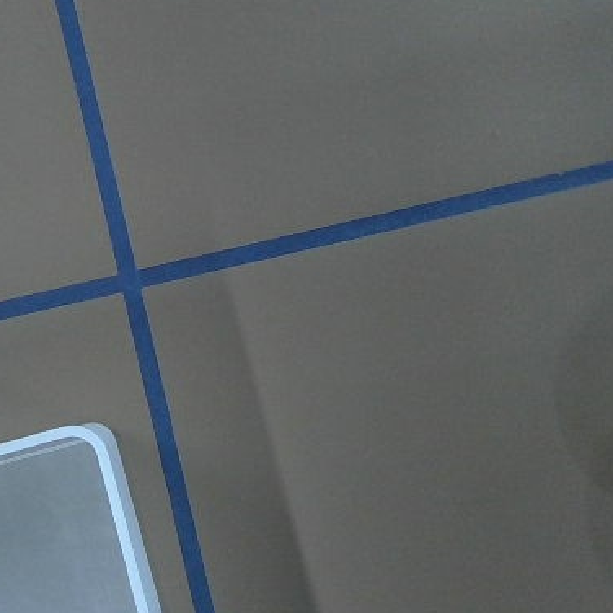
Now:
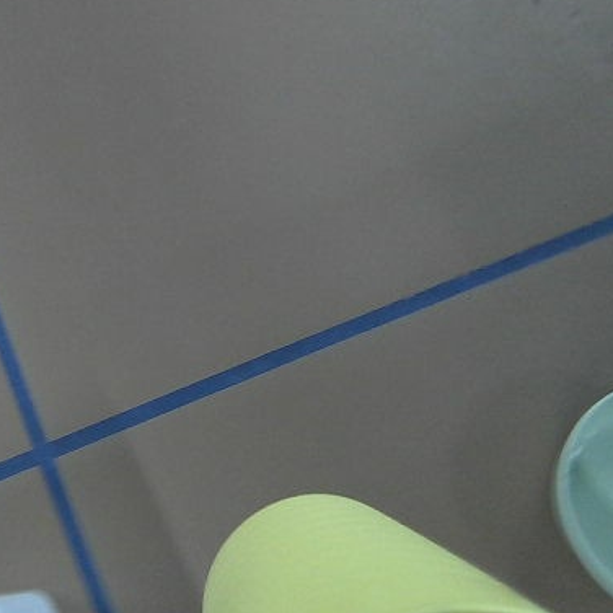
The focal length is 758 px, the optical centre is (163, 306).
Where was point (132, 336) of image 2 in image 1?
[245, 168]
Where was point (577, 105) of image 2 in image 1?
out of view
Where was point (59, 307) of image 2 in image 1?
[165, 120]
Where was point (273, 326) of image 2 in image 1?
[403, 183]
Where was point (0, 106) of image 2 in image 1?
out of view
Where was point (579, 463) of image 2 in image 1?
out of view
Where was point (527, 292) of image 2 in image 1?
out of view
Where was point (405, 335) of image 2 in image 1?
[542, 216]
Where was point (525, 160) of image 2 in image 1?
out of view
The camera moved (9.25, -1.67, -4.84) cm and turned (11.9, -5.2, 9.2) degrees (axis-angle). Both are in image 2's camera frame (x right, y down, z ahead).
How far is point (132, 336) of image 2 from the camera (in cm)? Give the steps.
Same point in image 1: (245, 168)
Lens distortion: small
Without the rotation = (245, 168) rotated by (-11.9, 5.2, -9.2) degrees = (303, 309)
Shift in x = 303 − 132 = 171 px
Pixels from centre = 303 − 163 = 140 px
Depth = (focal length × move right − pixels from centre × move ahead) ÷ shift = (758 × 9.25 − 140 × (-4.84)) ÷ 171 = (7011.5 − (-677.6)) ÷ 171 = 7689.1 ÷ 171 = 45.0 cm
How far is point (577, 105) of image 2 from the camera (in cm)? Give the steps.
Same point in image 1: out of view, so can't triangulate
Depth ≈ 44.3 cm
